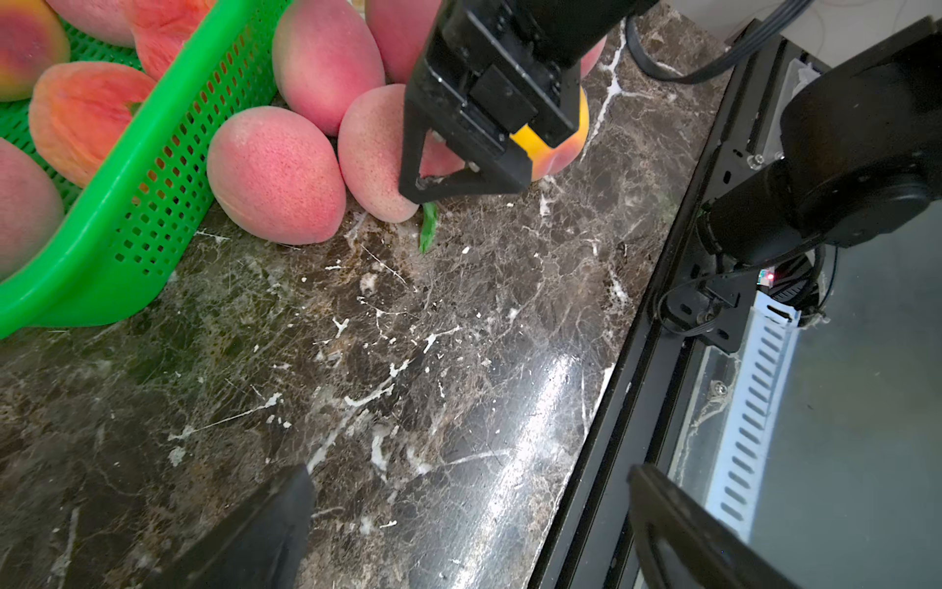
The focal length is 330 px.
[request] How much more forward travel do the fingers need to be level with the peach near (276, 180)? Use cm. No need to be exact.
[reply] 13 cm
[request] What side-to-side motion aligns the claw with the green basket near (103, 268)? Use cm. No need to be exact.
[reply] left: 18 cm
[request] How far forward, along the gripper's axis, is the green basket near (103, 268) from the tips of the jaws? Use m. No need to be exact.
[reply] 0.08 m
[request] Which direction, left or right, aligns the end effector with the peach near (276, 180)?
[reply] left
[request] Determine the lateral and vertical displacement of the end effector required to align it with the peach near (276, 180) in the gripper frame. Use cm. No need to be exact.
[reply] left: 11 cm; up: 6 cm
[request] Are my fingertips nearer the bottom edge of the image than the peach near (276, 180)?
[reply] yes
